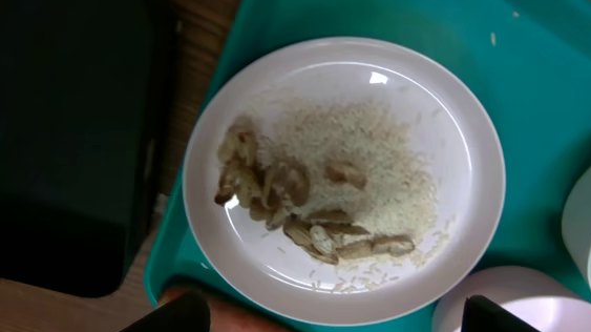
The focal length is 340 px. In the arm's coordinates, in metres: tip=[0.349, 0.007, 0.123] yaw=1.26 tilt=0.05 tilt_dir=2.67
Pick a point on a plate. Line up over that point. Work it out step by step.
Plate: pixel (337, 70)
Where the gripper would land: (334, 174)
Error right in the picture ≈ 0.001 m
Error up in the picture ≈ 0.055 m
Picture right, in the arm's axes = (cos(yaw), sin(yaw)) = (cos(1.26), sin(1.26)) = (0.306, 0.952)
Picture up, in the arm's axes = (-sin(yaw), cos(yaw)) = (-0.952, 0.306)
Move = error right × picture right + error up × picture up = 0.001 × (0.306, 0.952) + 0.055 × (-0.952, 0.306) = (-0.052, 0.018) m
New position = tip + move = (0.349, 0.007) + (-0.052, 0.018) = (0.297, 0.025) m
Distance to move = √((-0.052)² + 0.018²) = 0.055 m
Lined up to begin with (within 0.02 m)? 0.055 ≥ 0.02, so no
